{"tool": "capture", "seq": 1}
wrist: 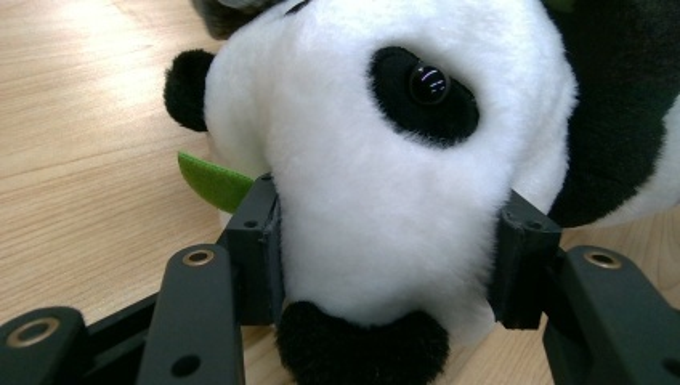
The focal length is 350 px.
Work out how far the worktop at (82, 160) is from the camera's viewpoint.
15.0 cm
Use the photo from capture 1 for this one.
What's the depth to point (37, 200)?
13.5 cm
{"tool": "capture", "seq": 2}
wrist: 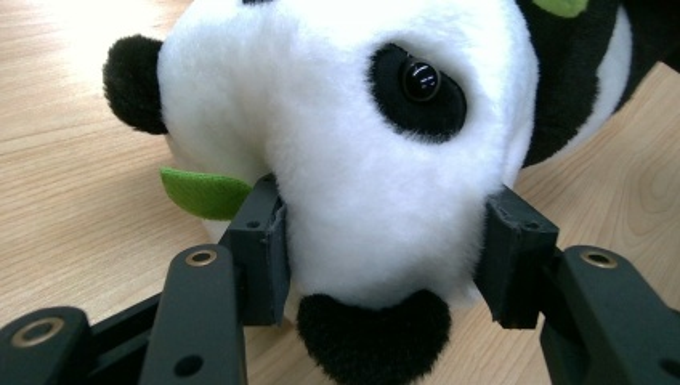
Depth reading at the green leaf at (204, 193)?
10.3 cm
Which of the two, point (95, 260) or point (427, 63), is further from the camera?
point (95, 260)
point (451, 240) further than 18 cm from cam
nope
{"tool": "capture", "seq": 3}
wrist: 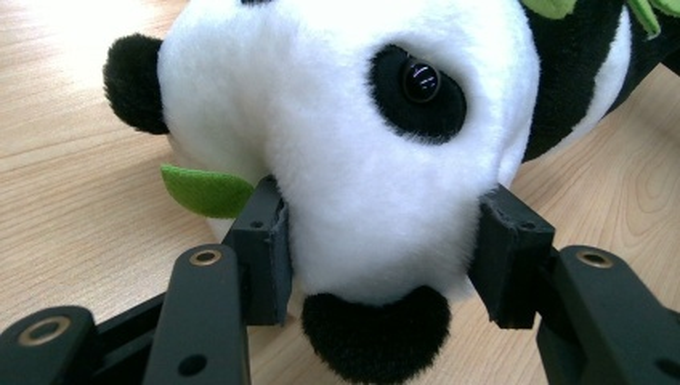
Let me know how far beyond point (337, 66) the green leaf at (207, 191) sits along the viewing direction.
2.5 cm
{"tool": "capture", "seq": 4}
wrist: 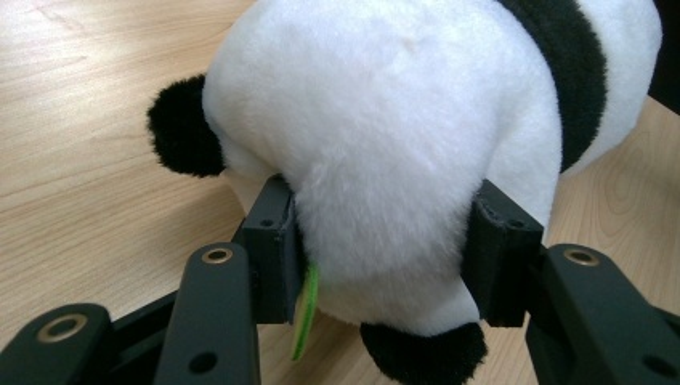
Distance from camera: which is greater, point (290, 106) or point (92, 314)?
point (290, 106)
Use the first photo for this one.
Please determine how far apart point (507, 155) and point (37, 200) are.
16.7 cm
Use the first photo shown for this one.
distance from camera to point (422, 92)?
8.5 cm
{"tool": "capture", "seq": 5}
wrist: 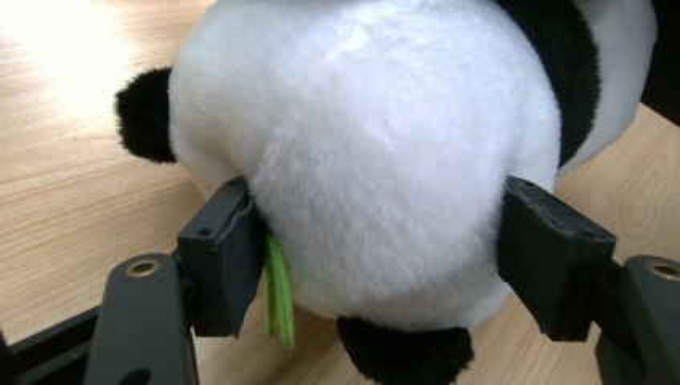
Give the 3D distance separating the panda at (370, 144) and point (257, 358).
9.2 cm
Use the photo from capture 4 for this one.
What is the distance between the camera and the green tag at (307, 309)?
8.7 cm
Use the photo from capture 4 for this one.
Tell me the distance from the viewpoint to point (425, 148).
7.5 cm
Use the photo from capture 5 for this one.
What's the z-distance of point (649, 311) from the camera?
4.8 cm
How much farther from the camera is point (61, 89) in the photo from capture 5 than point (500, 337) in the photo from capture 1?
2.3 cm
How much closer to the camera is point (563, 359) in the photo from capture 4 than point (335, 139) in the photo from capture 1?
2.4 cm
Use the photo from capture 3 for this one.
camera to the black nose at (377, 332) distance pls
7.9 cm
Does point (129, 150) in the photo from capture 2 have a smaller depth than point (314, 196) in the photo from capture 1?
nope
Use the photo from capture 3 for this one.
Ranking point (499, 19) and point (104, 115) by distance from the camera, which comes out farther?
point (104, 115)
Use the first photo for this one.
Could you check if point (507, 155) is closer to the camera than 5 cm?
nope
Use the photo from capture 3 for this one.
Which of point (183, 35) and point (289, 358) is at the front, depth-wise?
point (183, 35)
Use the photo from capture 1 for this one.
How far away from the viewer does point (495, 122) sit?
8.4 cm
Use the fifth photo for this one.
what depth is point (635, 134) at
35.1 cm
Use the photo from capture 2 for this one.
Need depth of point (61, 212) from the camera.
13.1 cm
